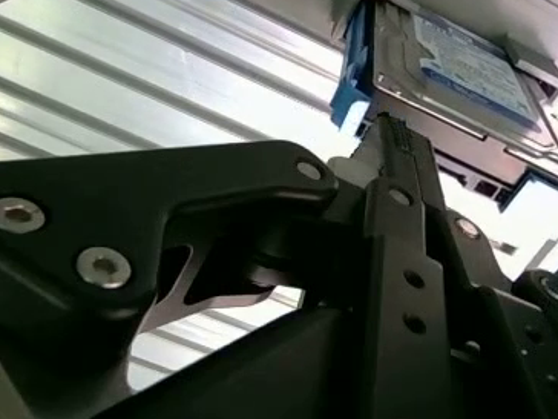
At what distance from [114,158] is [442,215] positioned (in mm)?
66

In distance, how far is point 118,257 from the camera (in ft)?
0.258

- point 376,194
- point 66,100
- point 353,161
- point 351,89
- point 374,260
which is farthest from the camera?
point 66,100

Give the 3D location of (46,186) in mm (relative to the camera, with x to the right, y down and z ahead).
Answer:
(-31, -3, 85)

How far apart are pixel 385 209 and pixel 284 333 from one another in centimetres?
3.9

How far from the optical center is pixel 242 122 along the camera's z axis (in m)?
0.396

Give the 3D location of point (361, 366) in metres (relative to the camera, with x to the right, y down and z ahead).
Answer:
(0.010, 0.019, 0.075)

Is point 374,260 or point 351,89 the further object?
point 351,89

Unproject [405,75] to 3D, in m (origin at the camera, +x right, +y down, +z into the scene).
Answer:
(0.048, -0.050, 0.225)

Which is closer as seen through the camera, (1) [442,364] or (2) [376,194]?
(1) [442,364]

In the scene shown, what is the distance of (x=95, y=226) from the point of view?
0.082 m

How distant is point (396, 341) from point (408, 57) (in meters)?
0.187

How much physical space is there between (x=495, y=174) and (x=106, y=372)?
0.587 feet

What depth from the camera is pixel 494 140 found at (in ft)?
0.701

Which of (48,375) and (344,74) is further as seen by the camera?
(344,74)

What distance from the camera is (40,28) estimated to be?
0.380 meters

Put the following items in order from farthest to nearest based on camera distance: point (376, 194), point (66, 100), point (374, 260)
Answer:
point (66, 100) > point (376, 194) > point (374, 260)

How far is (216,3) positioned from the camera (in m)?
0.357

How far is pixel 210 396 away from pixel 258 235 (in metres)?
0.043

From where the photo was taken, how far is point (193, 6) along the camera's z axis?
1.182ft

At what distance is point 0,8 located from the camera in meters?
0.377

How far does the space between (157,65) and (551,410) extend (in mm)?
347

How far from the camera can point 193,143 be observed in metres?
0.411
